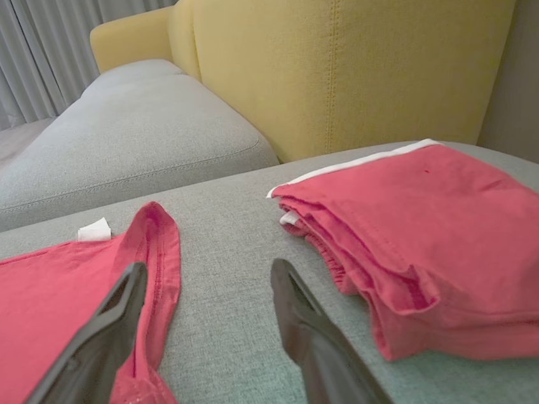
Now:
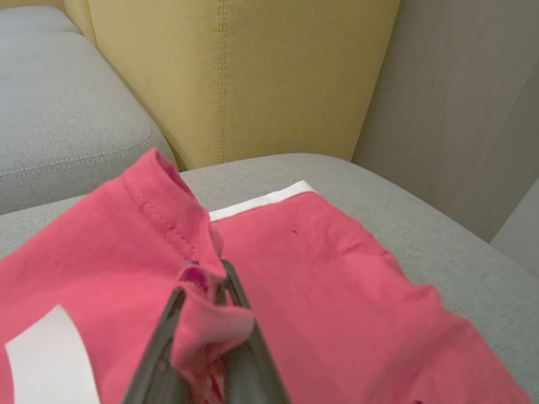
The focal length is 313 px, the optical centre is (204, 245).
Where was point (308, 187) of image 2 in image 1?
[435, 142]
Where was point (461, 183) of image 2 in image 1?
out of view
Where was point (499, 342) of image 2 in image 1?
out of view
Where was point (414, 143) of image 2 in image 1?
out of view
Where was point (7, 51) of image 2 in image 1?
[132, 91]
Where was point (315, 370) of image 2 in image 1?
[464, 255]
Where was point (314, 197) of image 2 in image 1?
[442, 148]
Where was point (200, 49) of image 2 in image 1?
[310, 55]
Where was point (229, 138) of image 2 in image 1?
[337, 134]
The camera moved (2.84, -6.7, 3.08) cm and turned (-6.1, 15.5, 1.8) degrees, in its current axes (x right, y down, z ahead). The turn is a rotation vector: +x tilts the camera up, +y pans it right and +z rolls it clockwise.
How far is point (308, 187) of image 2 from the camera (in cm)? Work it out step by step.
Same point in image 1: (435, 142)
Lens distortion: small
Corrected for the turn = (435, 142) rotated by (6.1, -15.5, -1.8) degrees = (326, 116)
Parallax in y = 116 - 187 = -71 px
Pixels from centre = 116 - 245 = -129 px
Depth = (focal length * move down - pixels from centre * move ahead) / parallax = (313 * (-6.7) - (-129) * 3.08) / (-71) = (-2097.1 - (-397.32)) / (-71) = -1699.78 / (-71) = 23.9 cm
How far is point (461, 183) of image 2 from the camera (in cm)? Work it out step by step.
Same point in image 1: out of view, so can't triangulate
Depth by eye ≈ 45.9 cm
